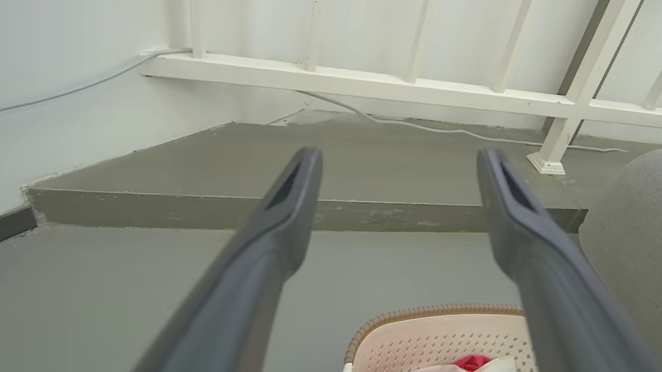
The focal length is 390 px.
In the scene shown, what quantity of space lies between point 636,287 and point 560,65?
27.50 inches

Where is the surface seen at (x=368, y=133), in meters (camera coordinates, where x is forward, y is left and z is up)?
(0.947, -0.092, 0.129)

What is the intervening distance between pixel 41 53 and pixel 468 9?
2.607ft

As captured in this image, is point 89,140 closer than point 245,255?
No

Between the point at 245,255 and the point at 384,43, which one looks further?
the point at 384,43

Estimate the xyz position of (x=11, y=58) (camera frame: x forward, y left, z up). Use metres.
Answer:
(0.557, 0.432, 0.173)

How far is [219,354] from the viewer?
0.220ft

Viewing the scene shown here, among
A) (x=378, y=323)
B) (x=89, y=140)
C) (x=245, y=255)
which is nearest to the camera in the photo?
(x=245, y=255)

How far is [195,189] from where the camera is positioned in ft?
2.409

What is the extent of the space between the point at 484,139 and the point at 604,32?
0.368 meters

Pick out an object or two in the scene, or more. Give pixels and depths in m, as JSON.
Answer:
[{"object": "basket", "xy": [426, 343], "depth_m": 0.534}]

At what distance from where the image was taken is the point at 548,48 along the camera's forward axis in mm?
949

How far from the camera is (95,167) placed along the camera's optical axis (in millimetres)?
750

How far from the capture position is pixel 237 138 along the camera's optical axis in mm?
877

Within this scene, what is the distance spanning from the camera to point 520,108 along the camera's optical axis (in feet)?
2.588

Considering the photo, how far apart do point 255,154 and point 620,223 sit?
67.7 centimetres

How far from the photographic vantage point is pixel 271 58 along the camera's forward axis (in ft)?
2.799

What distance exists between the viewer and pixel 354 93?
2.462ft
